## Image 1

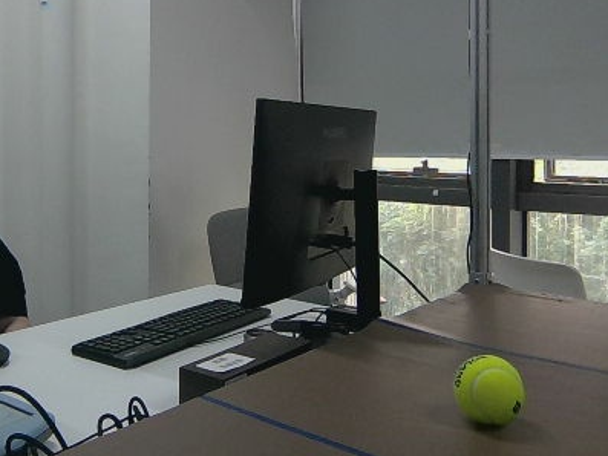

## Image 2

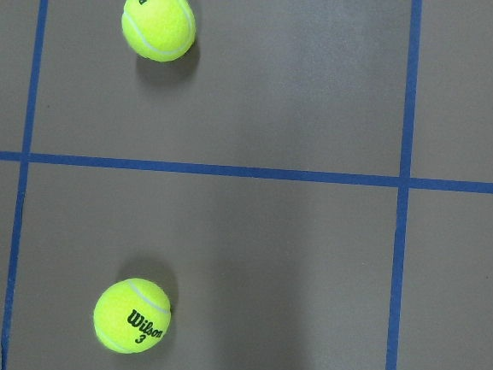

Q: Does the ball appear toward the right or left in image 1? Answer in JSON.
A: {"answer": "right"}
